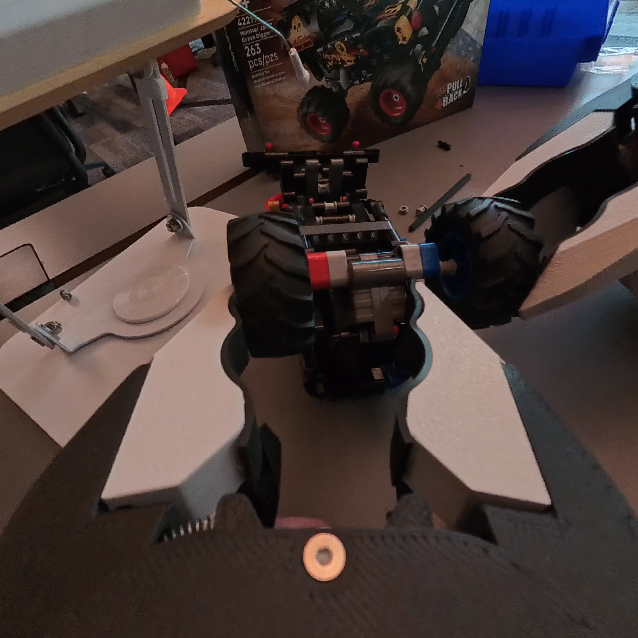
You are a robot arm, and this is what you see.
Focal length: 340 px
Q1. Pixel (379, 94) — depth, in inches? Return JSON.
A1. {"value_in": 14.0}

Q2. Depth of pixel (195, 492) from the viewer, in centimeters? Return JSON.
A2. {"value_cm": 6.4}

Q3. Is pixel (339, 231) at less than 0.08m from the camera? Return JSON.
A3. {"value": false}

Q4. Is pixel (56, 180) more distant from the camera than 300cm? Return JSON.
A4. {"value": false}

